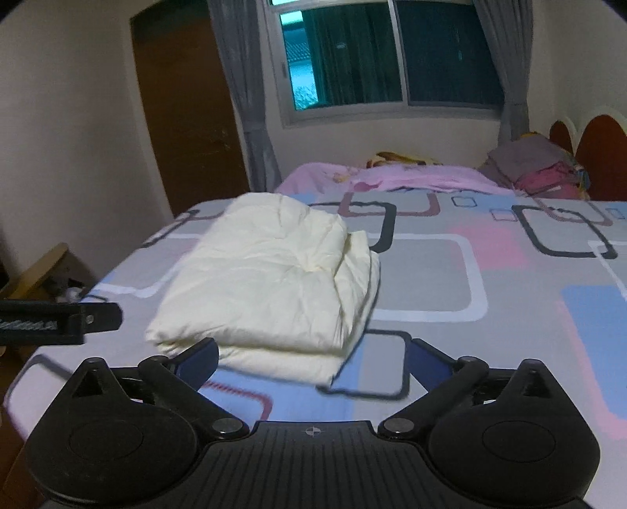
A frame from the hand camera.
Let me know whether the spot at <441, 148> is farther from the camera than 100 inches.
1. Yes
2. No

2

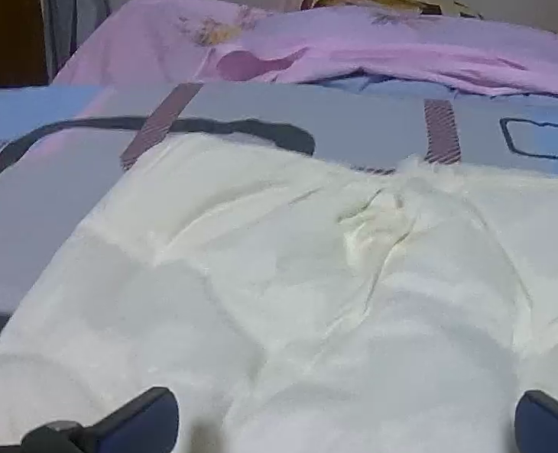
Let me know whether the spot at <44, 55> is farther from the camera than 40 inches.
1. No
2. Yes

2

